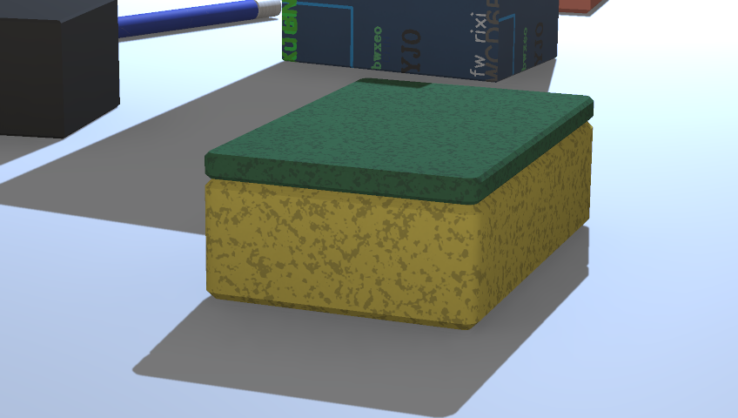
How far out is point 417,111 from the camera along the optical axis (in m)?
0.488

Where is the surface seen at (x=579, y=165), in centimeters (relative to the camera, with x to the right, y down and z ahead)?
(5.4, -1.1, 50.1)

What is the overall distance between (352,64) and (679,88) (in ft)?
0.409

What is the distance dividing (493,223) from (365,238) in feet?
0.094

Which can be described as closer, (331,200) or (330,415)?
(330,415)

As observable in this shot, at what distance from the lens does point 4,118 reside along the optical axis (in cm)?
61.6

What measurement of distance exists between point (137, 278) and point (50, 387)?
0.255 feet

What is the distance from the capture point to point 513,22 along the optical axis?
72.0 centimetres

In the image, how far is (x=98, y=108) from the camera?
64.4cm

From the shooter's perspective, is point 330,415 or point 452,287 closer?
point 330,415

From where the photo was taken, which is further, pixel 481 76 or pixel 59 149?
pixel 481 76

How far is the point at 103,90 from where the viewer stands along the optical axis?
0.648 meters

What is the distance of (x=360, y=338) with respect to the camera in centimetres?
42.4

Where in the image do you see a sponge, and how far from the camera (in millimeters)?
(398,200), 428 millimeters

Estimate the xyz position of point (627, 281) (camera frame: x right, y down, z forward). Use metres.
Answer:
(0.062, 0.018, 0.468)

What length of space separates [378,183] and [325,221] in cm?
1.6

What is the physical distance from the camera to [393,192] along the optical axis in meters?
0.426

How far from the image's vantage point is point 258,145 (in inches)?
17.68
